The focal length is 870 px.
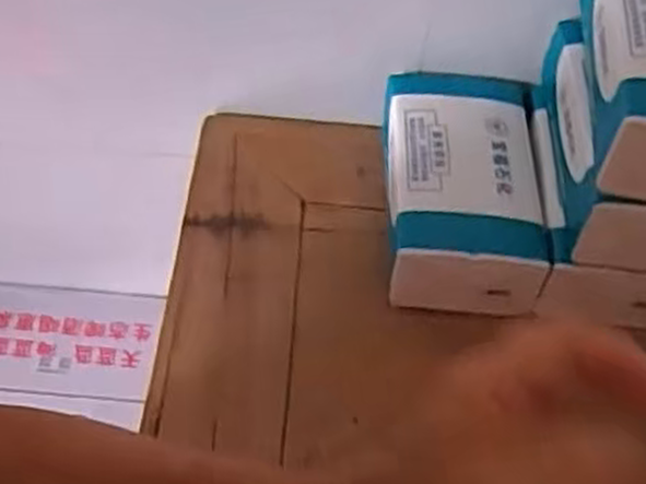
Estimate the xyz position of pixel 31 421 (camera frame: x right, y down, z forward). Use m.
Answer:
(-0.124, 0.076, 0.365)

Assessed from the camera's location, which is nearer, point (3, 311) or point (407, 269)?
point (407, 269)

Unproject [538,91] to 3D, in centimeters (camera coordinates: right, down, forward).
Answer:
(14.7, -10.3, 60.5)

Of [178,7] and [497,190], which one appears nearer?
[497,190]

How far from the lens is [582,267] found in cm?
51.2

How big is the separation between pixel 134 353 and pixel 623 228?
1.558ft

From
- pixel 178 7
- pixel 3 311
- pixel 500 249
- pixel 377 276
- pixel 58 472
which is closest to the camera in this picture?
pixel 58 472

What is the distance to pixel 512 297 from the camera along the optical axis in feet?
1.73

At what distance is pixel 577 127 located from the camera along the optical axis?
50.6cm

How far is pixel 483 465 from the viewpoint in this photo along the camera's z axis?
311mm

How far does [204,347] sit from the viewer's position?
52.8cm

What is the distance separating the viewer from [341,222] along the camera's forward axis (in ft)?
1.94

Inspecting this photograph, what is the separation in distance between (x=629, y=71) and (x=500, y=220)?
0.382 ft

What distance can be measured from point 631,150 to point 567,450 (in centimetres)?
18.6

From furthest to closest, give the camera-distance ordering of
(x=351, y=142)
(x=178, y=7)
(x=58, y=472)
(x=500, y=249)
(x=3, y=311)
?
(x=178, y=7) > (x=3, y=311) > (x=351, y=142) > (x=500, y=249) > (x=58, y=472)

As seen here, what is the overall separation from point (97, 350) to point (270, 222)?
11.82 inches

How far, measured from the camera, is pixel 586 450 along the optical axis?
311mm

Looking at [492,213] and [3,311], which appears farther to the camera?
[3,311]

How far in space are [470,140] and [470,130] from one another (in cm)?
1.0

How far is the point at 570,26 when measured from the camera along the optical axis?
1.851 ft

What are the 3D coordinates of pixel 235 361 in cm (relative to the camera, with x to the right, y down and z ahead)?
(-5.3, 7.2, 52.3)

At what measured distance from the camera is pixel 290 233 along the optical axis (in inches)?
22.85

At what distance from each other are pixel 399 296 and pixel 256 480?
0.20m
